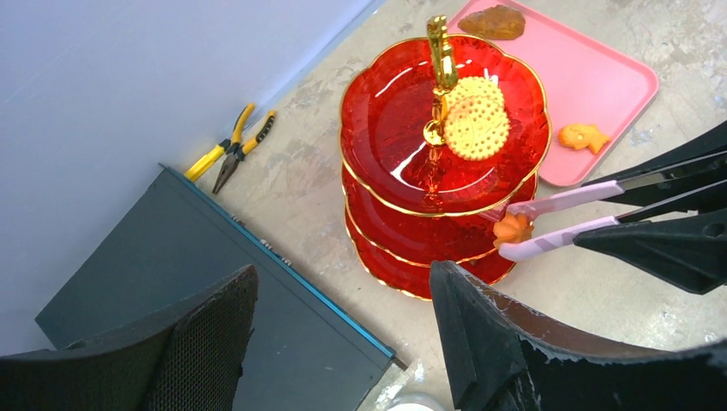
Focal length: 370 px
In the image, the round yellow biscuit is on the right.
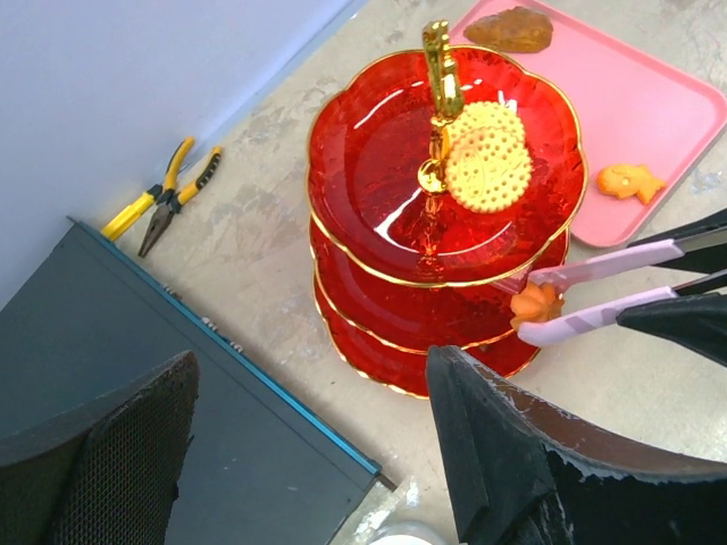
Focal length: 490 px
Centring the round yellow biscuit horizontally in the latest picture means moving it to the left.
